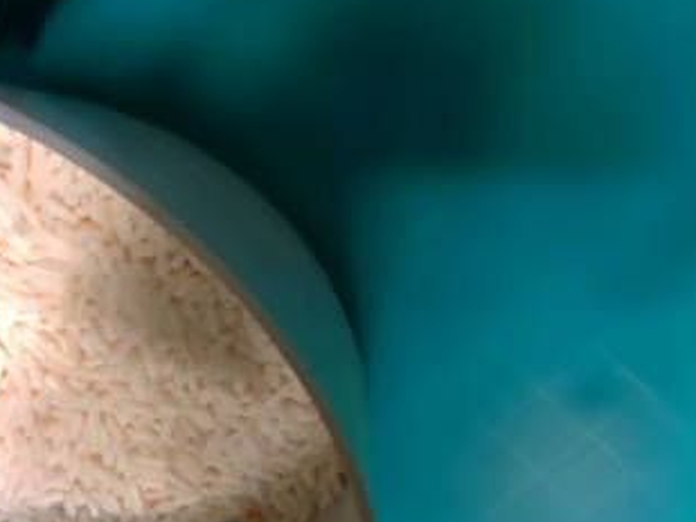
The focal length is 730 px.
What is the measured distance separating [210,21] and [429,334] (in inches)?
2.37

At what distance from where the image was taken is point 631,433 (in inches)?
4.88

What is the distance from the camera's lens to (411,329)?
0.13 metres

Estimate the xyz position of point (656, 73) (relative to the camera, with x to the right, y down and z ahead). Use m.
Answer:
(0.046, -0.028, 0.104)

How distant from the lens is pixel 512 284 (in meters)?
0.12

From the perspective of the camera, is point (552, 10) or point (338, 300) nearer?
point (552, 10)

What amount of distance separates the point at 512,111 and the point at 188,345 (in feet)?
0.20

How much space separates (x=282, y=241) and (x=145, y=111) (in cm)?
3.5

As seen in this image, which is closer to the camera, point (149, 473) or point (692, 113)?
point (692, 113)

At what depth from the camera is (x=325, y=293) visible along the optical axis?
0.377 ft

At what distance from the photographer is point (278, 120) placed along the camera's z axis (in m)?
0.12

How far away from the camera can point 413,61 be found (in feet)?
0.37

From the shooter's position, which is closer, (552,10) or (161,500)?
(552,10)

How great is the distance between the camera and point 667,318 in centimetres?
11.5

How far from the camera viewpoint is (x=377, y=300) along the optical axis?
126mm

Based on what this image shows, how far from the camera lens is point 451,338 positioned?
12.6 centimetres

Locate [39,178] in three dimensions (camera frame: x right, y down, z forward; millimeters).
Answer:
(-41, -11, 109)

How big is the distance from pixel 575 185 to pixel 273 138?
4.8cm

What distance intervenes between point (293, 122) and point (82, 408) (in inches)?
2.27

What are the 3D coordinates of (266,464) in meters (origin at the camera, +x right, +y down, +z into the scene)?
(-0.013, 0.034, 0.123)
